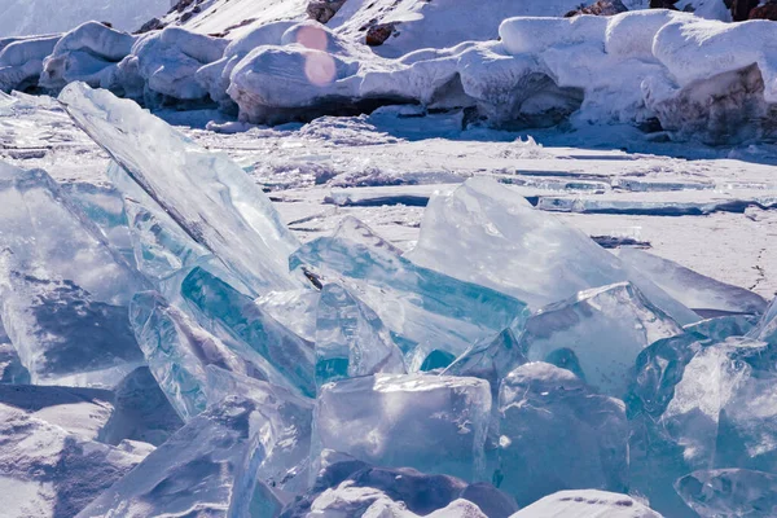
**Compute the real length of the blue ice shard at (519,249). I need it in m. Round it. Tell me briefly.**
Taking its longest dimension, the blue ice shard at (519,249) measures about 1.0 metres.

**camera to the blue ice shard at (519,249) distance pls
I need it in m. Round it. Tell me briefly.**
The distance from the camera to the blue ice shard at (519,249) is 4.5 metres.

